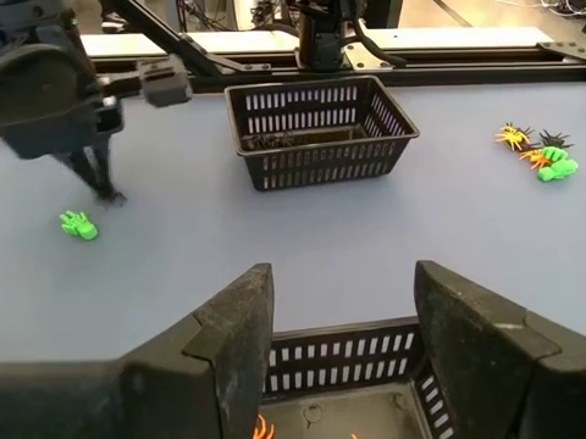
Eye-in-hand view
In terms of distance to the camera, between the point at [487, 21] and the point at [514, 110] the larger belongs to the point at [487, 21].
Between the point at [376, 405] and the point at [470, 100], the nearer to the camera turns out to be the point at [376, 405].
The front-to-back separation from the point at [294, 318] back to the point at [576, 149] is 14.1 centimetres.
The scene depth at the point at [28, 335] is 26.1 centimetres.
